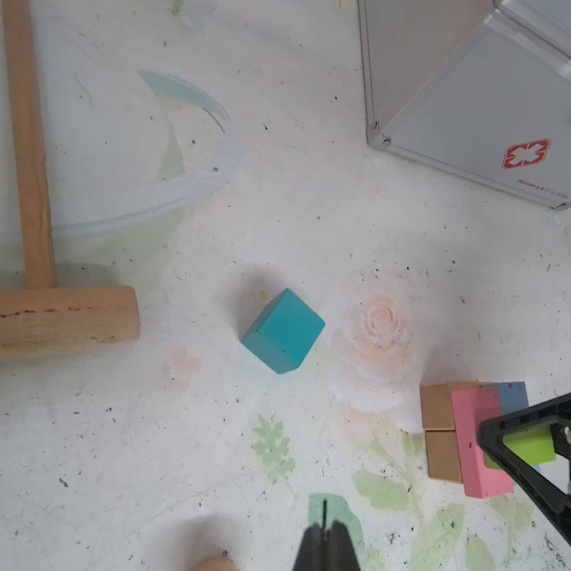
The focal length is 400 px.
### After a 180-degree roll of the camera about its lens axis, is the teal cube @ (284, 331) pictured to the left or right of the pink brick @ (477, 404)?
right

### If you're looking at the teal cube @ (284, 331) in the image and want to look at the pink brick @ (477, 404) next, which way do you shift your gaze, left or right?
right

